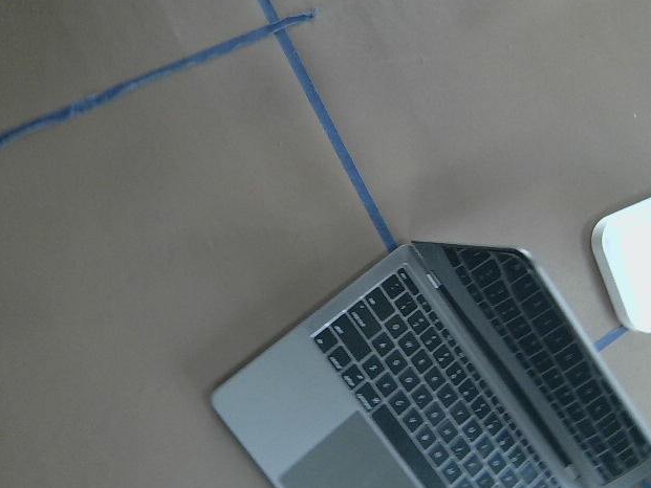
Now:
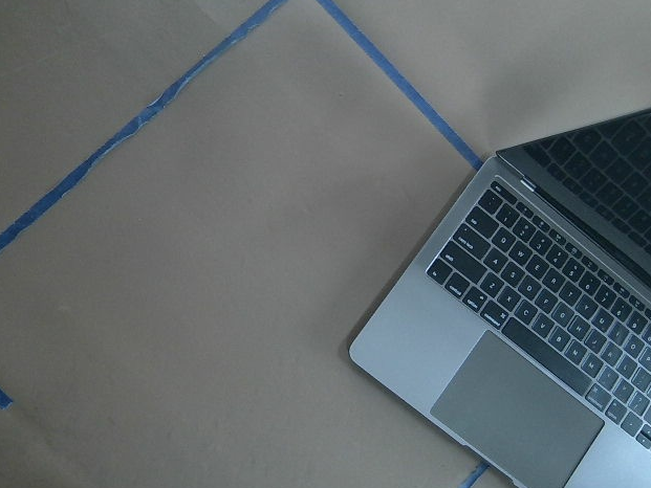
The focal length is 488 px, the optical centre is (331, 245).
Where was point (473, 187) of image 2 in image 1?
[380, 268]
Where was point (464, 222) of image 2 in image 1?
[363, 299]
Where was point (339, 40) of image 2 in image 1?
[293, 93]
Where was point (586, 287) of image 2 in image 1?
[464, 393]
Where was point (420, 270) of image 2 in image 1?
[307, 334]
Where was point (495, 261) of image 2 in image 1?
[382, 344]
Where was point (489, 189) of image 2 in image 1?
[395, 274]
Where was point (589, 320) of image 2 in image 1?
[459, 426]
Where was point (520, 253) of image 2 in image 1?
[408, 344]
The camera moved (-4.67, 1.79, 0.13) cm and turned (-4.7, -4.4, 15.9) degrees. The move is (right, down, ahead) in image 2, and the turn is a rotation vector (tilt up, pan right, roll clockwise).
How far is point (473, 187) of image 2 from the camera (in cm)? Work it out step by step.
Match in image 1: (380, 268)
Lens distortion: small
With the camera's turn undone = (380, 268) rotated by (4.7, 4.4, -15.9) degrees = (417, 209)
Shift in x = 417 - 473 = -56 px
Pixels from centre = 417 - 331 = 86 px
Depth = (focal length · move right - pixels from centre · move ahead) / shift = (488 · (-4.67) - 86 · 0.13) / (-56) = (-2278.96 - 11.18) / (-56) = -2290.14 / (-56) = 40.9 cm
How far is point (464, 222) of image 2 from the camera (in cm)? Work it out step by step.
Match in image 1: (363, 299)
Lens distortion: small
With the camera's turn undone = (363, 299) rotated by (4.7, 4.4, -15.9) degrees = (408, 244)
Shift in x = 408 - 464 = -56 px
Pixels from centre = 408 - 331 = 77 px
Depth = (focal length · move right - pixels from centre · move ahead) / shift = (488 · (-4.67) - 77 · 0.13) / (-56) = (-2278.96 - 10.01) / (-56) = -2288.97 / (-56) = 40.9 cm
